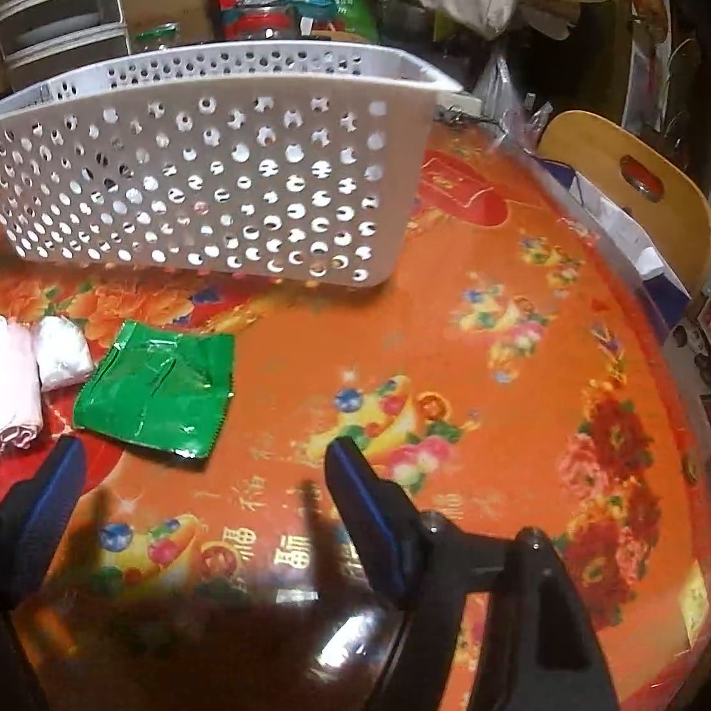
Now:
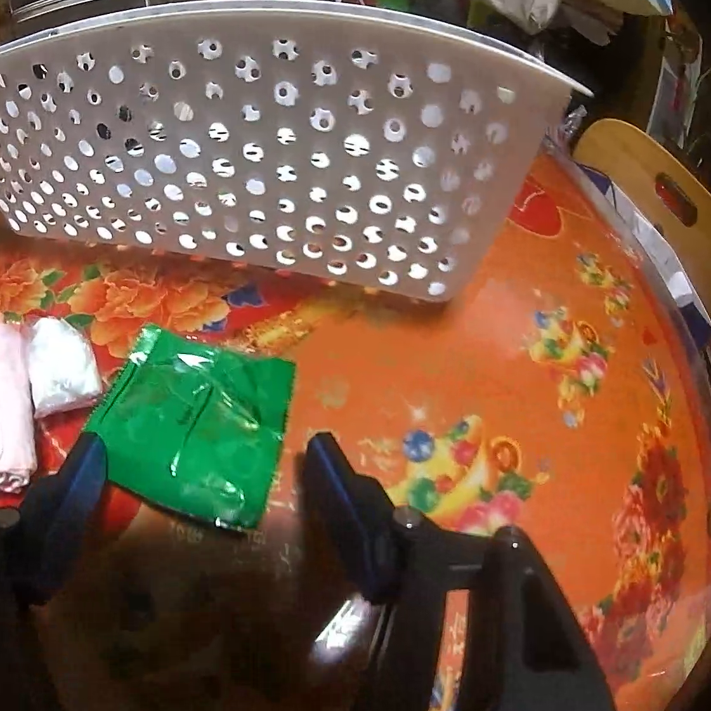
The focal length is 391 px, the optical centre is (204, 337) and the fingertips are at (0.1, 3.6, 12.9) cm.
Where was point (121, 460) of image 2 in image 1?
[105, 415]
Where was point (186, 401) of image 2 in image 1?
[155, 370]
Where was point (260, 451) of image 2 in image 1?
[210, 402]
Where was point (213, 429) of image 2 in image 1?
[174, 387]
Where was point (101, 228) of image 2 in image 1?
[91, 250]
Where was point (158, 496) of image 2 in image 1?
[131, 436]
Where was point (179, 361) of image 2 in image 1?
[151, 345]
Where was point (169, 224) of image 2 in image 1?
[143, 243]
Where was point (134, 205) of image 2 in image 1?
[115, 230]
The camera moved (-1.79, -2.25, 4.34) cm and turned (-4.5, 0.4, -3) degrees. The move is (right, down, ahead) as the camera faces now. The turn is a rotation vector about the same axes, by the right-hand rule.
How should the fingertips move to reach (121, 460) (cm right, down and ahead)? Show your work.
In image 1: (105, 415)
Lens distortion: small
Corrected for the turn = (105, 415) rotated by (4.5, -0.4, 3) degrees = (100, 378)
Shift in y = 378 - 460 = -82 px
Pixels from centre = 378 - 337 = 41 px
Depth = (focal length × move down - pixels from centre × move ahead) / shift = (391 × (-2.25) - 41 × 4.34) / (-82) = (-879.75 - 177.94) / (-82) = -1057.69 / (-82) = 12.9 cm
Right of the camera ≈ -2.9 cm
Down from the camera ≈ 4.3 cm
From the fingertips = (right, down, depth) - fingertips = (-2.9, 4.3, 12.9) - (0.1, 3.6, 12.9) = (-3.0, 0.7, 0.0) cm
Would the fingertips close on that exact spot? maybe
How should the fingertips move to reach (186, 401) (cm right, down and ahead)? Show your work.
In image 1: (155, 370)
Lens distortion: small
Corrected for the turn = (155, 370) rotated by (4.5, -0.4, 3) degrees = (152, 337)
Shift in y = 337 - 401 = -64 px
Pixels from centre = 337 - 337 = 0 px
Depth = (focal length × move down - pixels from centre × move ahead) / shift = (391 × (-2.25) - 0 × 4.34) / (-64) = (-879.75 - 0) / (-64) = -879.75 / (-64) = 13.7 cm
Right of the camera = (x - centre x) × depth / focal length = (186 - 204) × 13.7 / 391 = -0.6 cm
Down from the camera = (y - centre y) × depth / focal length = (401 - 337) × 13.7 / 391 = 2.2 cm
From the fingertips = (right, down, depth) - fingertips = (-0.6, 2.2, 13.7) - (0.1, 3.6, 12.9) = (-0.7, -1.4, 0.8) cm
Would the fingertips close on that exact spot? maybe
